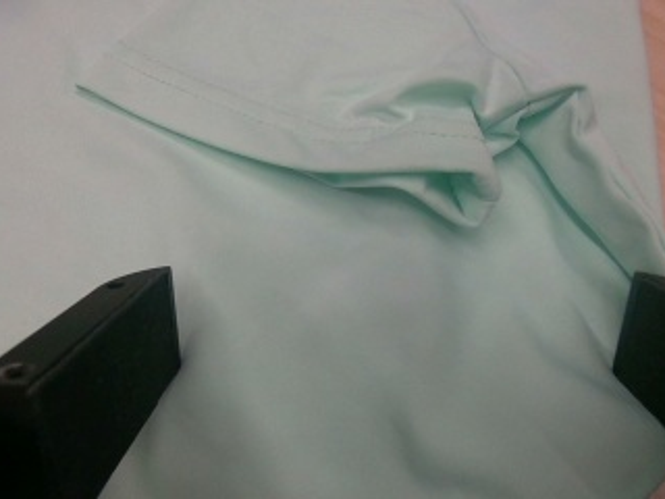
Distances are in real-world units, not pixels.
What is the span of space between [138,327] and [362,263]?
0.137 feet

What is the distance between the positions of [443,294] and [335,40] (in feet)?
0.266

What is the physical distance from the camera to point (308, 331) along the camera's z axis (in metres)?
0.084

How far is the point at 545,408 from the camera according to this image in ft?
0.249

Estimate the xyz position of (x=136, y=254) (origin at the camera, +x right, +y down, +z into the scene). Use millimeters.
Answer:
(-41, 1, 95)

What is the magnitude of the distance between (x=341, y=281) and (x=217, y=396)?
0.100 ft

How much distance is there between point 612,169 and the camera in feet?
0.286

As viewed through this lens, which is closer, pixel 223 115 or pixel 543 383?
pixel 543 383

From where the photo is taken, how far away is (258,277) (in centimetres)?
9.0

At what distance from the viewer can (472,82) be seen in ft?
0.328

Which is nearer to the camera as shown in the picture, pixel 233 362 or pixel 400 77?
pixel 233 362

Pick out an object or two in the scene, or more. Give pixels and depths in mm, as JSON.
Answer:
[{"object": "folded sleeve hem", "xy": [327, 134], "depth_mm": 103}]

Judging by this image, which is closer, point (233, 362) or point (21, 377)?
point (21, 377)

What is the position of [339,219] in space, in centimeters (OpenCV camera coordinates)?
(0.2, -0.6, 9.4)

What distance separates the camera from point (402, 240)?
0.300 ft

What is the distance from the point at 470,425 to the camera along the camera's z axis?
76mm

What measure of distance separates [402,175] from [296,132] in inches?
1.08

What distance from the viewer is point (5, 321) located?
90 millimetres
